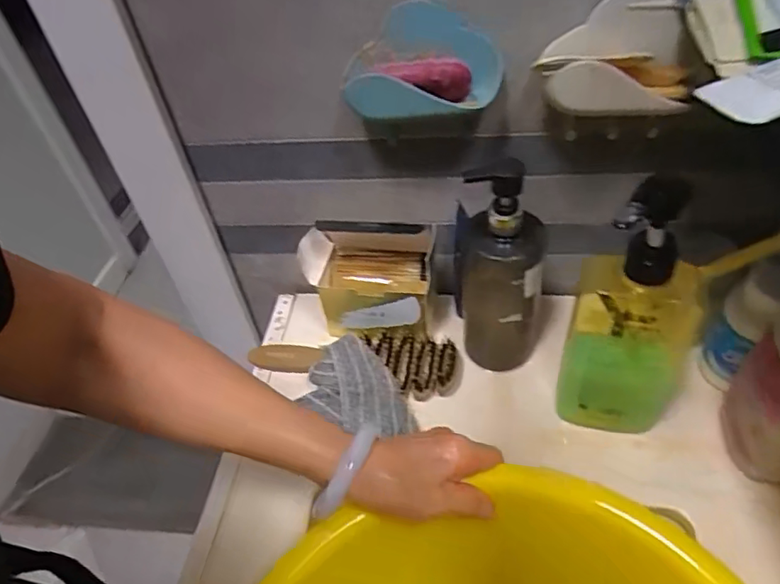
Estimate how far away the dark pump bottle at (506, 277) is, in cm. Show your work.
Edges: (500, 159), (500, 371)
True size parallel to the image plane ≈ 17.8 cm
Apparent size = 371 − 159 = 212 px
Focal length ≈ 550 px
Distance = focal length × true size / apparent size = 550 × 17.8 / 212 = 46.2 cm
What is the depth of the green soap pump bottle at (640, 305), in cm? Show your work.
Edges: (668, 177), (611, 432)
True size parallel to the image plane ≈ 19.9 cm
Apparent size = √((668 − 611)² + (432 − 177)²) = 261 px
Distance = focal length × true size / apparent size = 550 × 19.9 / 261 = 41.9 cm
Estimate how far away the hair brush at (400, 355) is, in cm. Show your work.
Edges: (249, 352), (458, 377)
True size parallel to the image plane ≈ 20.9 cm
Apparent size = √((458 − 249)² + (377 − 352)²) = 210 px
Distance = focal length × true size / apparent size = 550 × 20.9 / 210 = 54.7 cm
